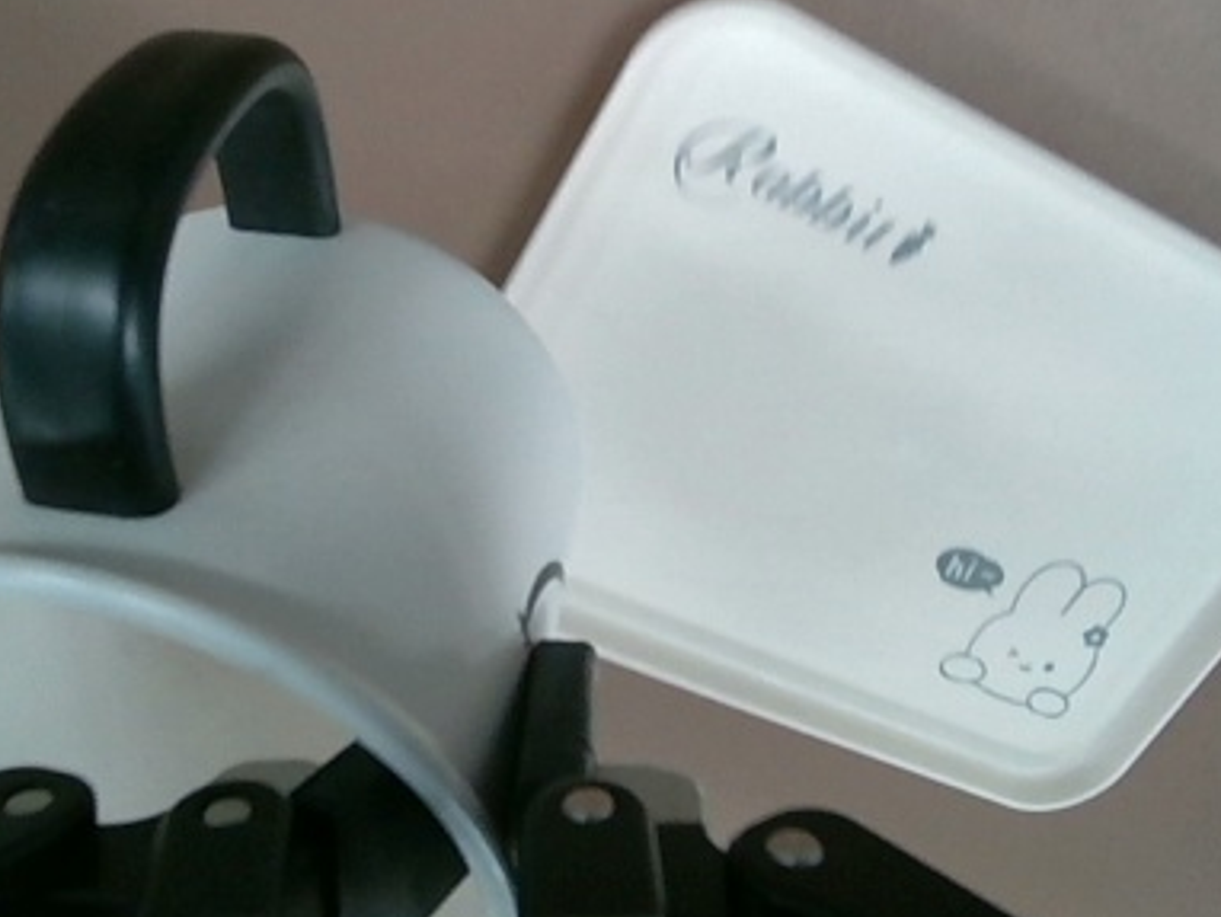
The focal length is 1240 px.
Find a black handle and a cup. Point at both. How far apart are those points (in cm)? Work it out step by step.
Black handle: pixel (183, 97), depth ≈ 12.8 cm
Cup: pixel (247, 512), depth ≈ 12.8 cm
Offset in the image plane ≈ 4.4 cm
Depth offset = 12.8 - 12.8 = 0.0 cm
Total distance = sqrt(offset in the image plane^2 + depth offset^2) = sqrt(4.4^2 + 0.0^2) = 4.4 cm
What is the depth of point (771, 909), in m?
0.104
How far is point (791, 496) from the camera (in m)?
0.426
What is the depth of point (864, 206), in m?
0.385
